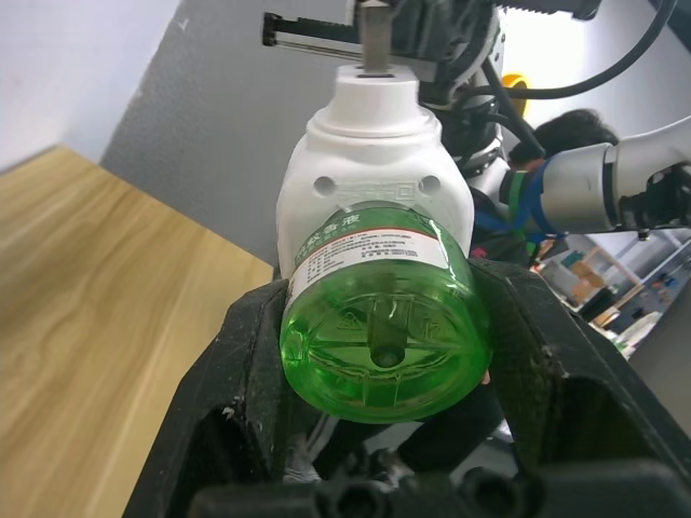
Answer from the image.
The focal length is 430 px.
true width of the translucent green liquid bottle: 38 mm
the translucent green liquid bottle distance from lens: 82 mm
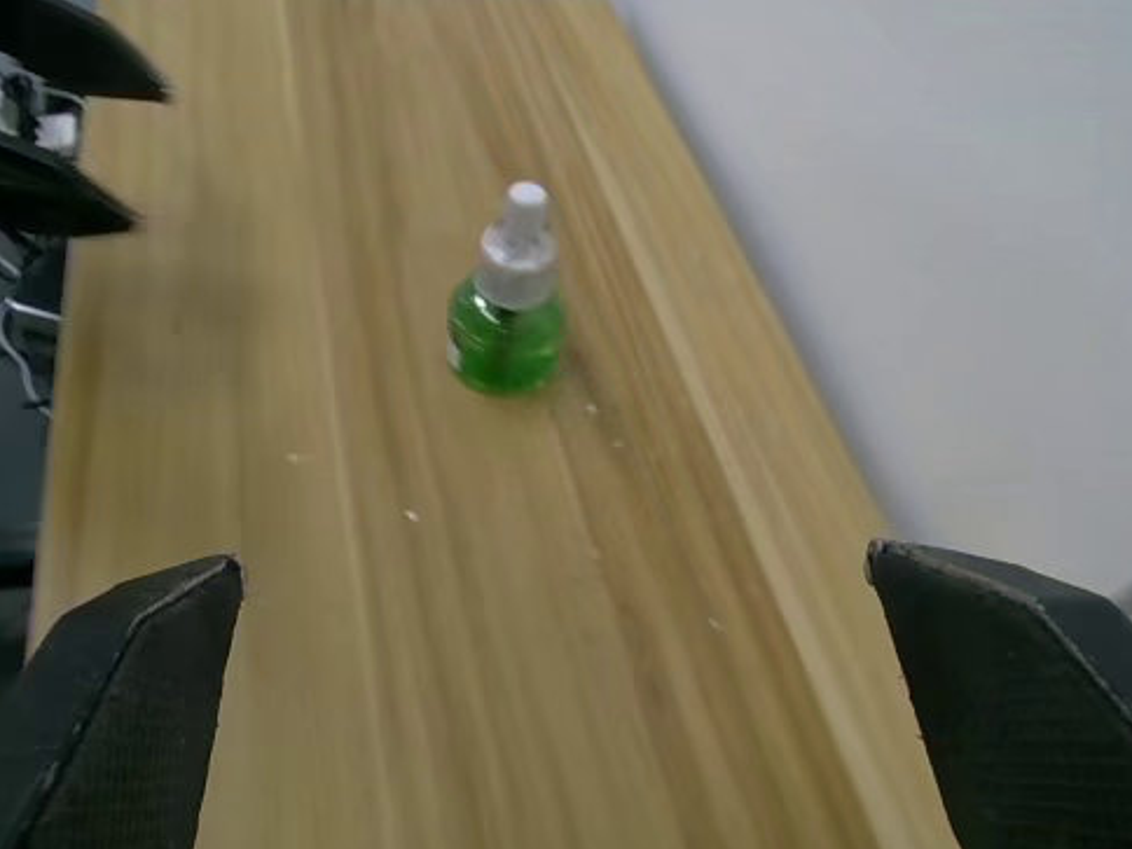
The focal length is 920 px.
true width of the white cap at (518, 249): 24 mm
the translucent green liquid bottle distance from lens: 315 mm
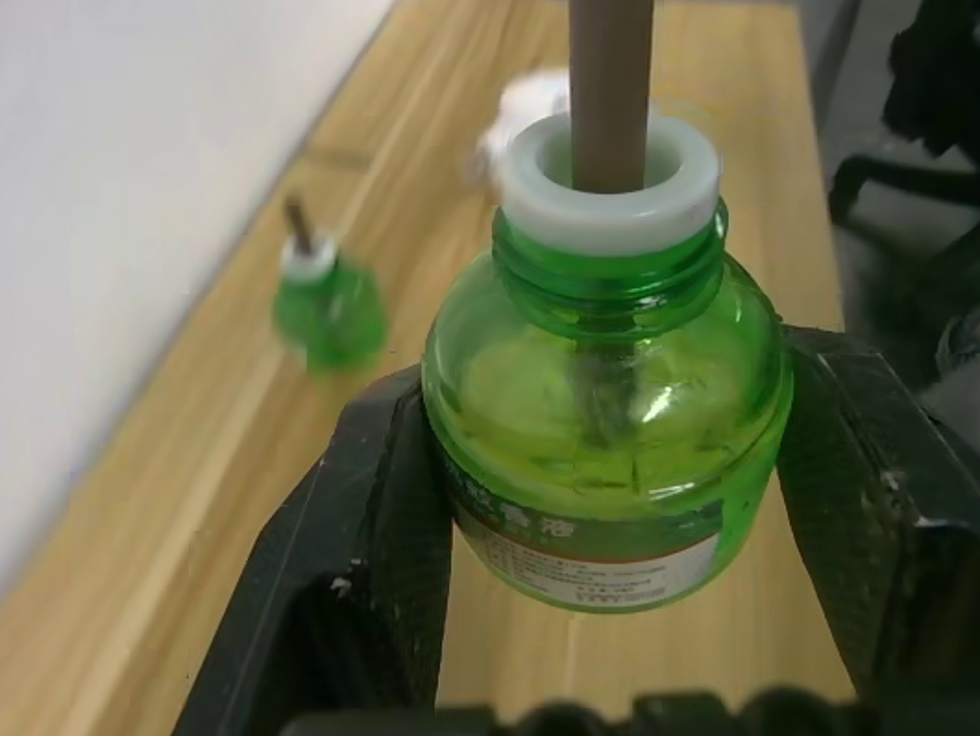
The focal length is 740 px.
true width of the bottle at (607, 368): 40 mm
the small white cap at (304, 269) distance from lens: 274 mm
